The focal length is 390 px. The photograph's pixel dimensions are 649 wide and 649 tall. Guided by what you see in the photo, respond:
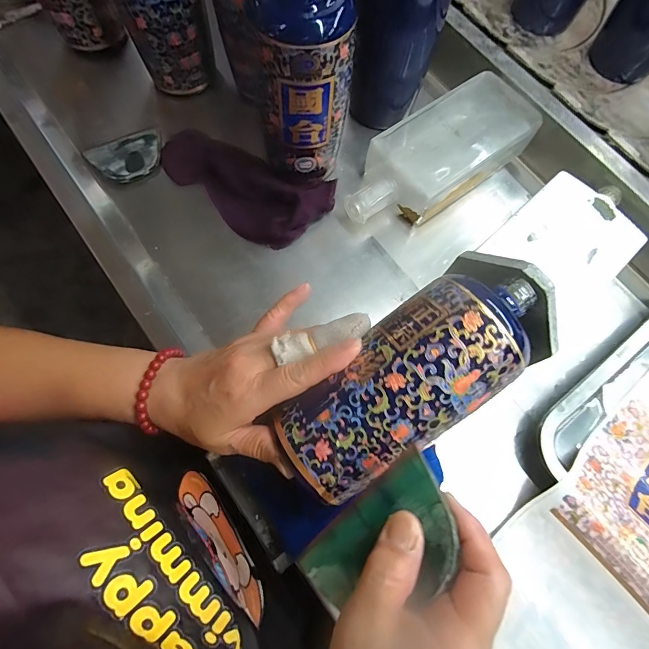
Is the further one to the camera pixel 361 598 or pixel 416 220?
pixel 416 220

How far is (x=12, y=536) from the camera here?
7.08 inches

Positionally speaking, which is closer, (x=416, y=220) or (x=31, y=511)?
(x=31, y=511)

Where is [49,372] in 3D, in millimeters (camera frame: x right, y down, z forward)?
(-201, 35, 284)

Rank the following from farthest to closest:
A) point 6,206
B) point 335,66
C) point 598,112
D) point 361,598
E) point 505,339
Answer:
1. point 6,206
2. point 598,112
3. point 335,66
4. point 505,339
5. point 361,598

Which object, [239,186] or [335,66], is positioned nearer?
[335,66]

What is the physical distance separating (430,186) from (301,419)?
0.864 feet

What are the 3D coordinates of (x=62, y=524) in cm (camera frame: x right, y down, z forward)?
(-13.4, 10.2, 19.7)

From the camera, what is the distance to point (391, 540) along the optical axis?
18.7 cm

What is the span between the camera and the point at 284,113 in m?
0.33

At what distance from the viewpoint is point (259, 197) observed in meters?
0.39

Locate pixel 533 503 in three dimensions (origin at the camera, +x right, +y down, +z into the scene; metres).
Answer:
(0.174, 0.149, 0.319)

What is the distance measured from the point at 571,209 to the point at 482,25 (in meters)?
0.28

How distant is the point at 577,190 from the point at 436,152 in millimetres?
143

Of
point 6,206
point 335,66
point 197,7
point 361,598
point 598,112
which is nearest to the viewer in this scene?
point 361,598

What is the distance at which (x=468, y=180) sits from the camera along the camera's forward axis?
1.305 ft

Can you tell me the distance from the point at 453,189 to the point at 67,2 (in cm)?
44.8

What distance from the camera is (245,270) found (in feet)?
1.28

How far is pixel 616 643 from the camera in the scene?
29.2cm

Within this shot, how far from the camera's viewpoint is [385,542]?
188mm

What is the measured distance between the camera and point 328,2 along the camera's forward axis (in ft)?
0.91

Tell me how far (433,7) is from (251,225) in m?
0.25

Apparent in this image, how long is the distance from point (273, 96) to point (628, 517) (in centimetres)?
44.8
